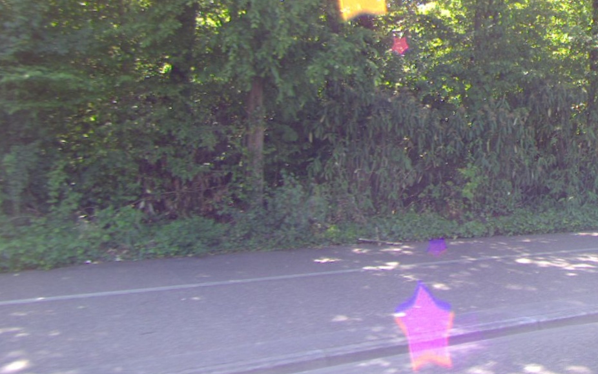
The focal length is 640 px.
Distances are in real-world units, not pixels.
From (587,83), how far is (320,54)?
711 cm

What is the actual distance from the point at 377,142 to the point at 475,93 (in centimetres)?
222

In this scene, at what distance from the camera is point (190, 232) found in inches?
348

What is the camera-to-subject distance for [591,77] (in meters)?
12.6

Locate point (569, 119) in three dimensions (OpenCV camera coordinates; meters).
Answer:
(6.18, -1.45, 13.72)

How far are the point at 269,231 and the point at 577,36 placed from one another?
7733 mm

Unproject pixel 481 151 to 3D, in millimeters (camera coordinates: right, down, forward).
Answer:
(3075, -565, 10381)

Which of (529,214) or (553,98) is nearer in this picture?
(529,214)

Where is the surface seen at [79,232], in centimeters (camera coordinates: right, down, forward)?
(-258, 51, 837)

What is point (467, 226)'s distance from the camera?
32.8ft

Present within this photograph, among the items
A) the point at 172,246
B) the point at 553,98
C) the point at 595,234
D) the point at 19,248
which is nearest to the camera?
the point at 19,248

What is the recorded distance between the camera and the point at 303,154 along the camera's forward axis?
12888 millimetres

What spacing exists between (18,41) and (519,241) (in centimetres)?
722

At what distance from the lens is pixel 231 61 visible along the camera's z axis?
8.73m

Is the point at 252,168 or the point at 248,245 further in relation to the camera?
the point at 252,168

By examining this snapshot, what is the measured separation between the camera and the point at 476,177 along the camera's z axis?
1115 cm

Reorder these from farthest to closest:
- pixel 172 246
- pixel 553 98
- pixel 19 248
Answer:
1. pixel 553 98
2. pixel 172 246
3. pixel 19 248

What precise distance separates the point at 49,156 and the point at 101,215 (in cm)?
233

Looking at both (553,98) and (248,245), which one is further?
(553,98)

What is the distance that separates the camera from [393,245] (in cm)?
867

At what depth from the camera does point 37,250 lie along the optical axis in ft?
26.6

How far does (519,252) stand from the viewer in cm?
805

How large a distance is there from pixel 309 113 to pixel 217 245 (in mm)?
3919
